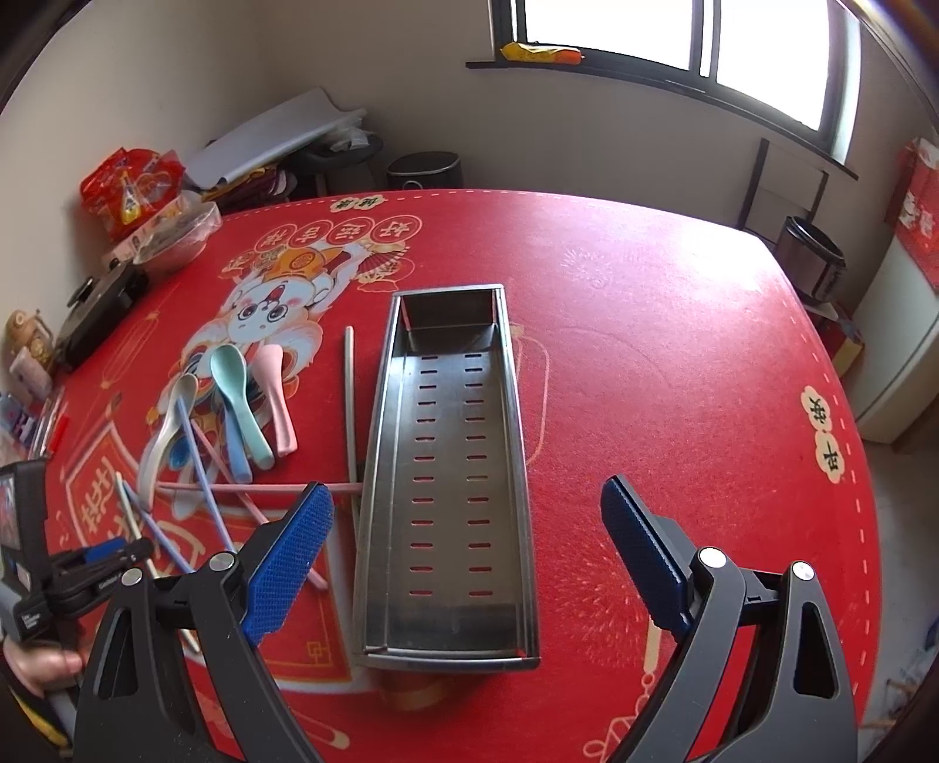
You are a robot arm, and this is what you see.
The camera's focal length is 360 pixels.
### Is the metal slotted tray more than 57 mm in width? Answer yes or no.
Yes

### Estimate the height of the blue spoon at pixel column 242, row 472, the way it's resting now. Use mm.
About 21 mm

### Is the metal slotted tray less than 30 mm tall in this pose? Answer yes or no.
No

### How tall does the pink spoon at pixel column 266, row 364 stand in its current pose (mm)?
About 18 mm

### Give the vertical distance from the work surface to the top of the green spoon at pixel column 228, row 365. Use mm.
About 27 mm

